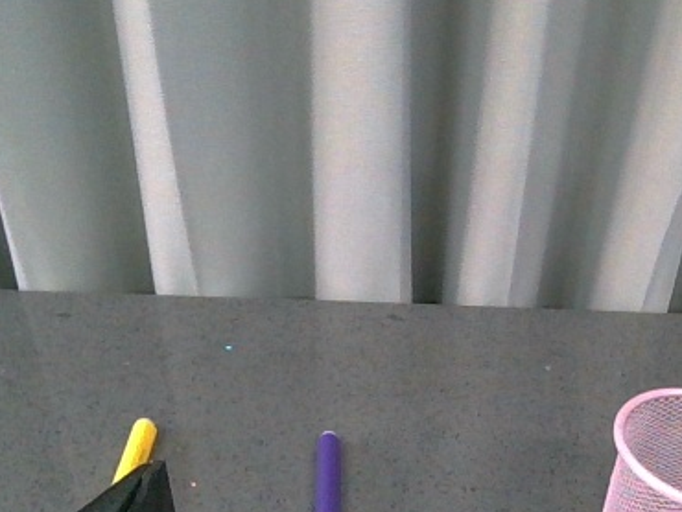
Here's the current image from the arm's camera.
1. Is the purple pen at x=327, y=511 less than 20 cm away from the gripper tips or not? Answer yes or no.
No
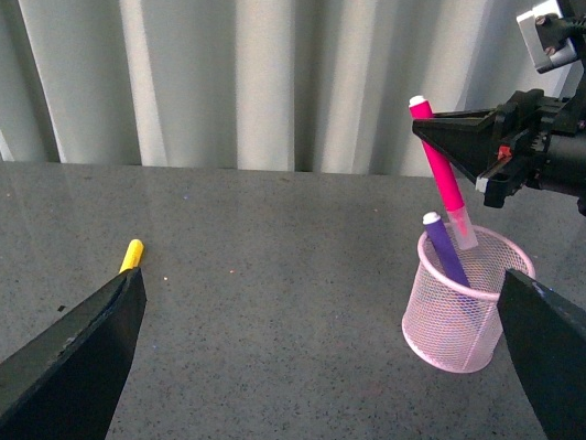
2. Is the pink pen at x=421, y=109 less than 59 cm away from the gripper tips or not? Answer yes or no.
Yes
